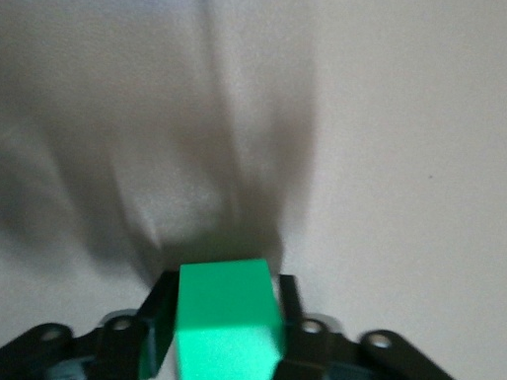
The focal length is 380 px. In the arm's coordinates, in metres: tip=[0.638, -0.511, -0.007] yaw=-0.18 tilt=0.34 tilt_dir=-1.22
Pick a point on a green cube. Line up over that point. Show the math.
Green cube: at (229, 331)
Where the gripper would land: (222, 297)
Offset right in the picture ≈ -0.002 m
Offset up in the picture ≈ 0.028 m (measured parallel to the ground, though from here the point appears below the landing spot)
Picture right, in the arm's axes = (cos(yaw), sin(yaw)) = (cos(-0.18), sin(-0.18)) = (0.984, -0.179)
Picture up, in the arm's axes = (-sin(yaw), cos(yaw)) = (0.179, 0.984)
Move = offset right × picture right + offset up × picture up = -0.002 × (0.984, -0.179) + 0.028 × (0.179, 0.984) = (0.003, 0.028) m
New position = tip + move = (0.638, -0.511) + (0.003, 0.028) = (0.641, -0.483) m
Distance to move = √(0.003² + 0.028²) = 0.028 m
Lined up already (within 0.02 m)? 0.028 ≥ 0.02, so no
